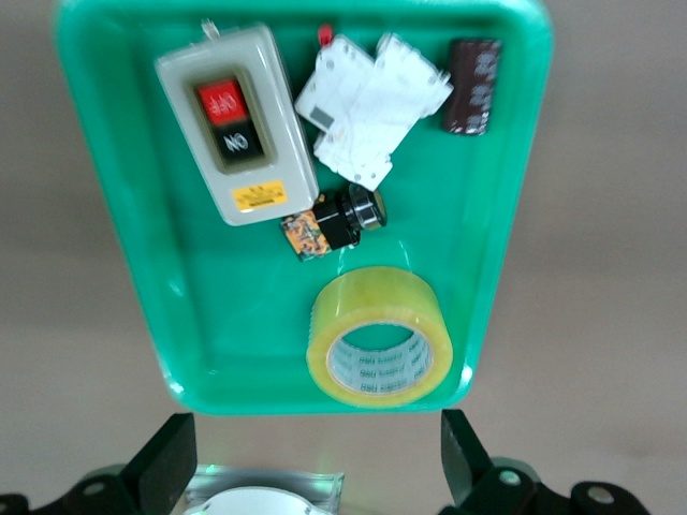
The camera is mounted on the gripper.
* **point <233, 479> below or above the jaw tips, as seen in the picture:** Below.
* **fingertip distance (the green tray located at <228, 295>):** 20.0 cm.
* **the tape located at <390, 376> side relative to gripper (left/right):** Right.
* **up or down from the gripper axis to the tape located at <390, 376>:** Down.
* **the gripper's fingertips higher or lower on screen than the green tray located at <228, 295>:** Lower.
